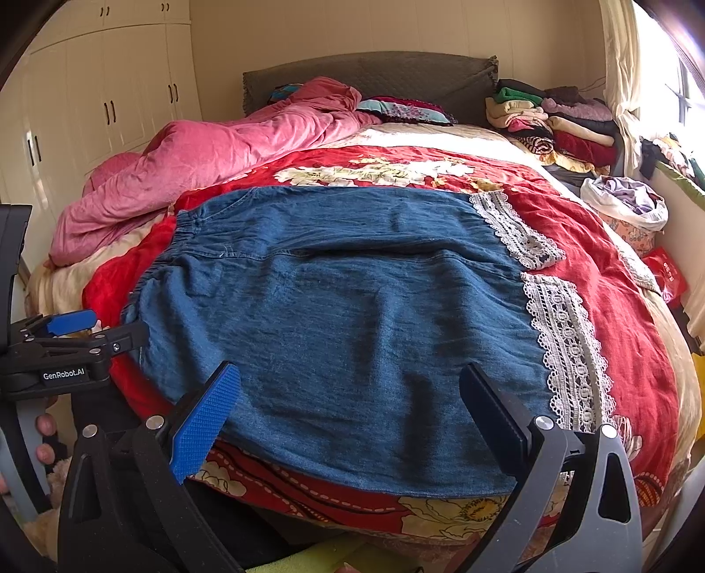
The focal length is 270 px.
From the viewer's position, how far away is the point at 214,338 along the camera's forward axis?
0.218 metres

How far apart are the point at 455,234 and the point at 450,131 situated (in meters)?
1.248

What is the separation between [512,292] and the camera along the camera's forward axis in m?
0.219

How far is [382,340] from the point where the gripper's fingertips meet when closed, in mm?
72

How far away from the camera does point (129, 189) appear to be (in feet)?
1.407

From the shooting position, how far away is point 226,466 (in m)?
0.174

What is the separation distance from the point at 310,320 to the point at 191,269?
0.155 metres

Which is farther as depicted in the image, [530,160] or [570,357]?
[530,160]

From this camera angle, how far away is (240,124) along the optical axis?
69.8cm

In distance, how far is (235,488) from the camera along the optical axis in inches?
6.66

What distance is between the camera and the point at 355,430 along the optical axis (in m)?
0.162

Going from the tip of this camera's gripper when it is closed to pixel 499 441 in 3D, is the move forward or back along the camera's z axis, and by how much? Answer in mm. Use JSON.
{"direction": "back", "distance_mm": 58}

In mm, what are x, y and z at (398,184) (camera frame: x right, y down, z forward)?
(84, -186, 444)

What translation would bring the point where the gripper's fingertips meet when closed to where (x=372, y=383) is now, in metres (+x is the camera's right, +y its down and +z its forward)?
(0.014, 0.027, 0.048)

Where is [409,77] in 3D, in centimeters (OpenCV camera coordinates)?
(43.7, -158.0, 152.0)

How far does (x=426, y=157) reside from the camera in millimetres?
630

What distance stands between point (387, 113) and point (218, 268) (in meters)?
1.658

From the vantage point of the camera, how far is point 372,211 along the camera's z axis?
365 mm

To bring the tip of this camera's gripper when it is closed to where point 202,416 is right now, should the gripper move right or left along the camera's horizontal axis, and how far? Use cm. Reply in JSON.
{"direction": "left", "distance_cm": 5.3}

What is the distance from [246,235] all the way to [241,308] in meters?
0.119

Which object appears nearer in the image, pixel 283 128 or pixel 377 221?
pixel 377 221

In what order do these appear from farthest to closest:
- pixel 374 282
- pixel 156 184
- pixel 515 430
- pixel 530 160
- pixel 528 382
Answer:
pixel 530 160 > pixel 156 184 > pixel 374 282 > pixel 528 382 > pixel 515 430

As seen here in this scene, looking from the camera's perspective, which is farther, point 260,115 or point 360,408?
point 260,115

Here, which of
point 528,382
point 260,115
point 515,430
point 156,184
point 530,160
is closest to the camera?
point 515,430

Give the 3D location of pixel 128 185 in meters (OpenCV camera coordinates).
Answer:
(-0.501, -0.237, 0.425)

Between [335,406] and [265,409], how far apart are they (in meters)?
0.053

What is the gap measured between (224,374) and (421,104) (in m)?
1.896
